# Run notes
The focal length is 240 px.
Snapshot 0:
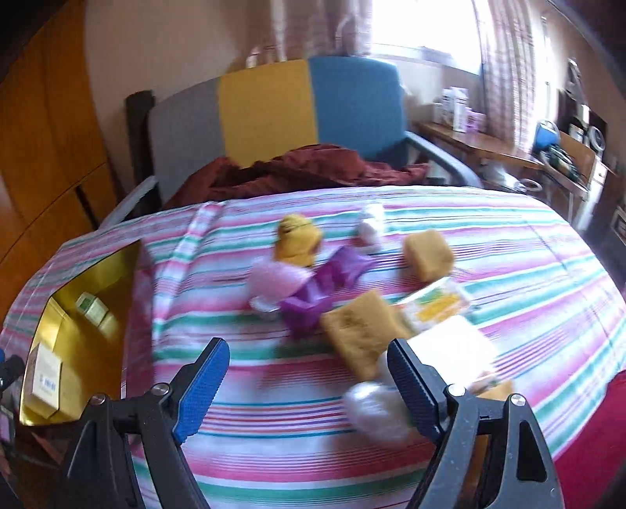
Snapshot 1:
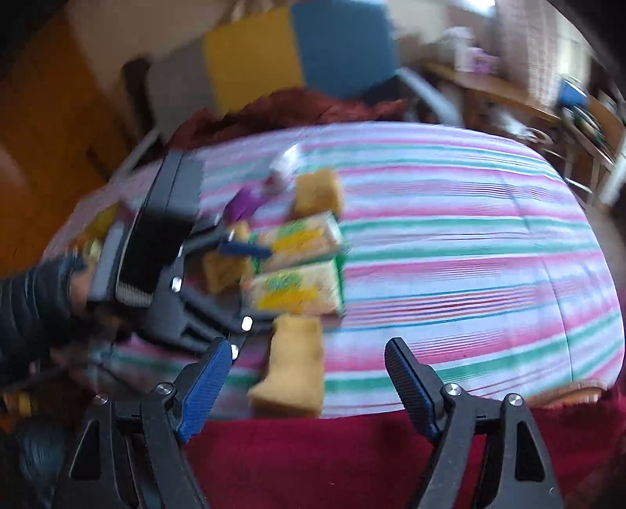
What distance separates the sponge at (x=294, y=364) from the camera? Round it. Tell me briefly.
Roughly 17 centimetres.

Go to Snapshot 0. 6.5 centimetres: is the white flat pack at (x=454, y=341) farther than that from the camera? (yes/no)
Yes

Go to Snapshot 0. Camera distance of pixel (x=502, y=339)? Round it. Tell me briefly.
19 centimetres from the camera.

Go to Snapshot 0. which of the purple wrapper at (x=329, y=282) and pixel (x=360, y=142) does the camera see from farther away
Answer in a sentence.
Pixel (x=360, y=142) sits farther back.

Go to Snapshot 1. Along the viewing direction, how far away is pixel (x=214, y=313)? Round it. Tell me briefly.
17 centimetres or so.

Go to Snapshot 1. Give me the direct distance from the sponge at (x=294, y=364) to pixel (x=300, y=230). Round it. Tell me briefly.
About 16 centimetres, straight-line.

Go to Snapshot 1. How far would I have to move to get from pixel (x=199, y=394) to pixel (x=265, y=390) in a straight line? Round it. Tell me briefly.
approx 9 centimetres

